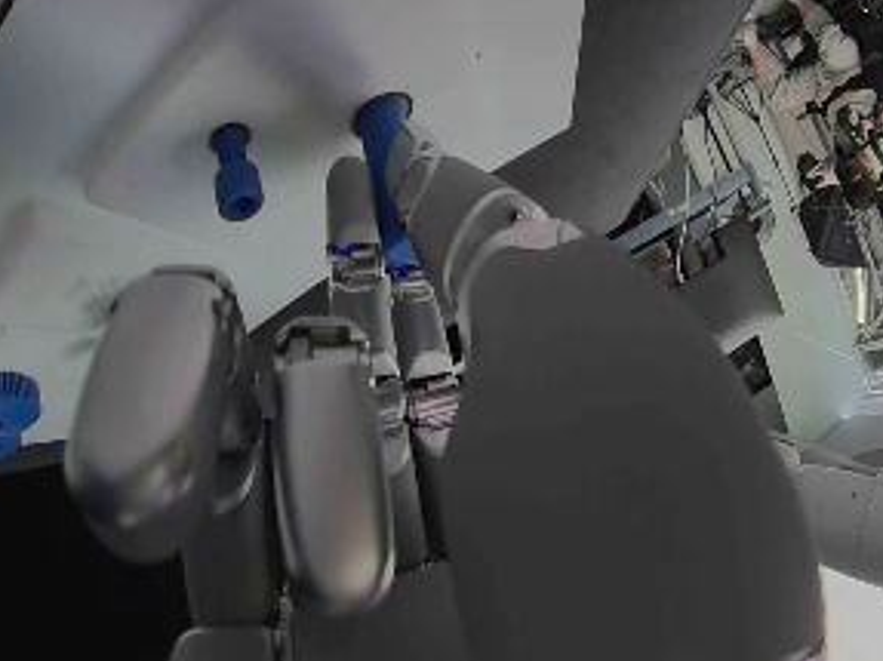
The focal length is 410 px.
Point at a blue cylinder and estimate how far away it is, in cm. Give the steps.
Location: (238, 186)
Edges: (232, 123), (241, 218)
Size in pixels = sqrt((241 - 232)**2 + (218 - 123)**2) = 95 px
Real size ~ 2.3 cm
Distance from the camera = focal length * real size / size in pixels = 410 * 2.3 / 95 = 9.9 cm
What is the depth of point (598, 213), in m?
0.49
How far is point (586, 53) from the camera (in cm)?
18.0
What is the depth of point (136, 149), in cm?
8.3
